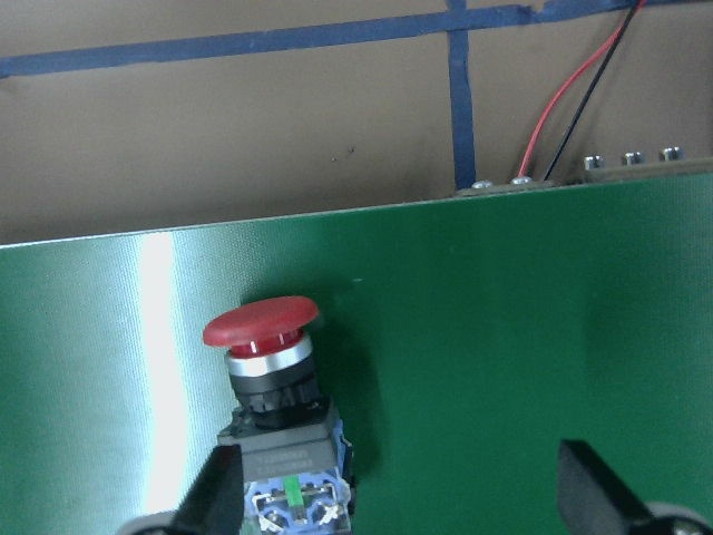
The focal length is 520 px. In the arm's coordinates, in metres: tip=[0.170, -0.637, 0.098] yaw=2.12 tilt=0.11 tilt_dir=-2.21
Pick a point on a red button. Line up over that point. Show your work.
Red button: pixel (261, 328)
Where the gripper would land: (394, 419)
Error right in the image ≈ -0.043 m
Error up in the image ≈ 0.039 m
Image right, in the arm's axes = (cos(yaw), sin(yaw)) = (cos(2.12), sin(2.12)) = (-0.522, 0.853)
Image up, in the arm's axes = (-sin(yaw), cos(yaw)) = (-0.853, -0.522)
Move = error right × image right + error up × image up = -0.043 × (-0.522, 0.853) + 0.039 × (-0.853, -0.522) = (-0.011, -0.057) m
Target = tip + move = (0.170, -0.637) + (-0.011, -0.057) = (0.159, -0.694) m
Length of the move = √((-0.011)² + (-0.057)²) = 0.058 m
Lined up before moving (within 0.02 m)? 0.058 ≥ 0.02, so no
